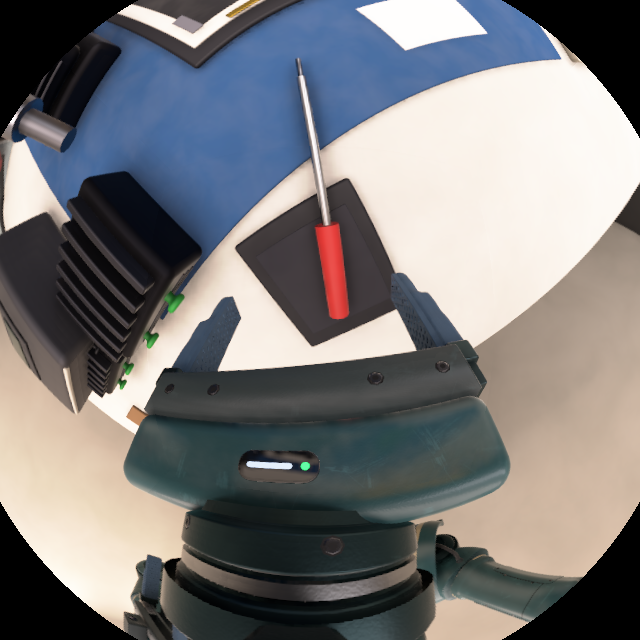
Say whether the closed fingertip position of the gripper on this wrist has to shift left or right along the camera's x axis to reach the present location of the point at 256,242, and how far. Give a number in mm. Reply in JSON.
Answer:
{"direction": "left", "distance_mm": 46}

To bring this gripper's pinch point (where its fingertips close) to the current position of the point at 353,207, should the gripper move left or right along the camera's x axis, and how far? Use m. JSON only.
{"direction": "right", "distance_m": 0.032}

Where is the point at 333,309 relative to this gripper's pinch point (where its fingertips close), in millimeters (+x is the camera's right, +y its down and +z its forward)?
(18, 8, 36)

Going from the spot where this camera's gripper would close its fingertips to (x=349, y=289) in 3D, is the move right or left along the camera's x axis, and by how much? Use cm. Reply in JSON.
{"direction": "right", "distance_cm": 3.2}

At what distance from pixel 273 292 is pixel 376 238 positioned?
101mm

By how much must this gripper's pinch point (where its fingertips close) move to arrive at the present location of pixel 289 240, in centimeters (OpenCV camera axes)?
(-1.8, -4.7, 1.6)

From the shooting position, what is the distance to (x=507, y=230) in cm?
15.8

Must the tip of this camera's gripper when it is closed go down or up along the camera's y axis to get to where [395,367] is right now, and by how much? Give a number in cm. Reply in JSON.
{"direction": "down", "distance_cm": 3.0}

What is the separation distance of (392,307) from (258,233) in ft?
0.456

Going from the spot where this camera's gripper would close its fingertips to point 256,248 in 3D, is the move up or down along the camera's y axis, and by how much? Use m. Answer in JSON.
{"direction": "up", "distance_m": 0.043}

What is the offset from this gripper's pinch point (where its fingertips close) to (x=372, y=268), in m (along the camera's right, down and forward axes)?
(0.051, -0.027, 0.030)

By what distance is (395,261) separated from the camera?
18.5cm

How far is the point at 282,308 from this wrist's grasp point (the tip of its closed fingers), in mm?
63

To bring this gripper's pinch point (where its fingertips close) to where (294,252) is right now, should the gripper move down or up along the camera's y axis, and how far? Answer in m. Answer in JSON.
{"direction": "up", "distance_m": 0.038}

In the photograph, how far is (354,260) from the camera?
17.8 cm

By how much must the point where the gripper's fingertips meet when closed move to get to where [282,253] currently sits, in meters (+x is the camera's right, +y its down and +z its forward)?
(-0.025, -0.038, 0.022)

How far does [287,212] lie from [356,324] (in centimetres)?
12.3

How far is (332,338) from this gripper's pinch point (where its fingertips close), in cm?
8.8

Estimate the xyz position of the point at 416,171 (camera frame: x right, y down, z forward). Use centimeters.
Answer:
(7.7, -11.9, 13.8)

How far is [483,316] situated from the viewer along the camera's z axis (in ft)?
0.722
